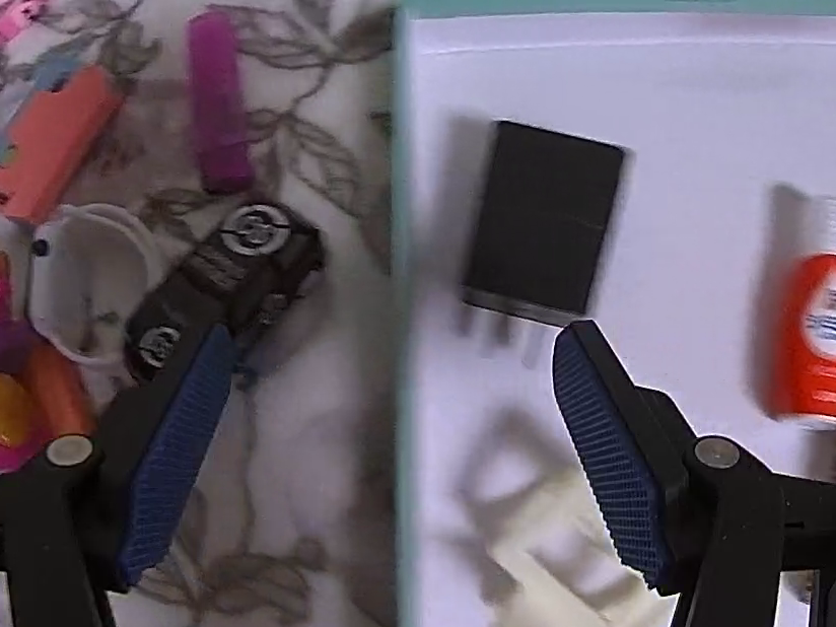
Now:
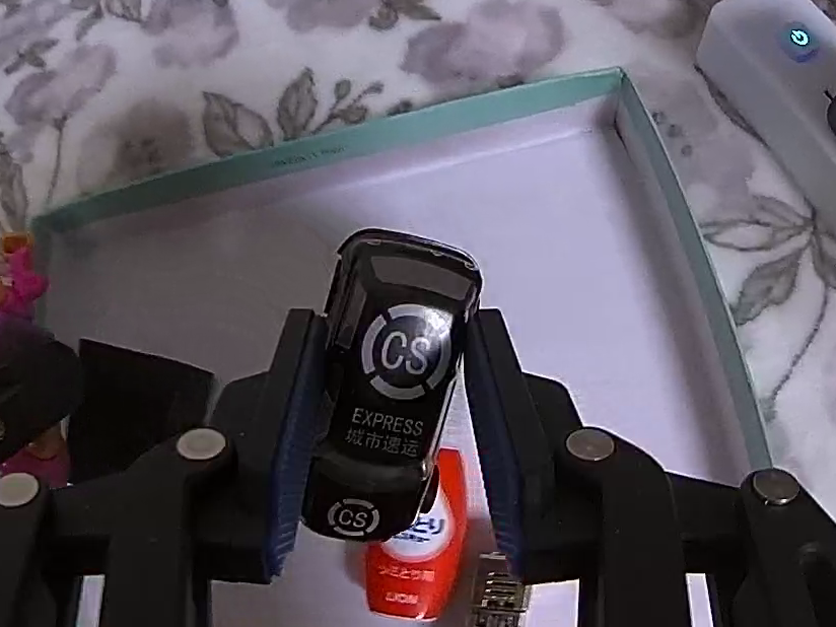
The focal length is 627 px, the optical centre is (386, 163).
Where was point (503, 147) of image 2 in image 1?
[828, 38]
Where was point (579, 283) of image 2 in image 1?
out of view
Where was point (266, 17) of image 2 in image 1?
out of view
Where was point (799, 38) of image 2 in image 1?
out of view
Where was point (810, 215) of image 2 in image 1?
out of view
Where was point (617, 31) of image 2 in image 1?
out of view
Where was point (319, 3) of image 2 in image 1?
out of view
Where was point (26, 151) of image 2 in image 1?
out of view
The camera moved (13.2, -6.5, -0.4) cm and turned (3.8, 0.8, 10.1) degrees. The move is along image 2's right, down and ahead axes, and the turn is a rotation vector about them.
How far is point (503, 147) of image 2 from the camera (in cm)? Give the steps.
Match in image 1: (828, 38)
Lens distortion: too large to triangulate
Depth ~ 22.6 cm
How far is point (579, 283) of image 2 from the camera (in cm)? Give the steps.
Match in image 1: out of view, so can't triangulate
Depth ~ 19.8 cm
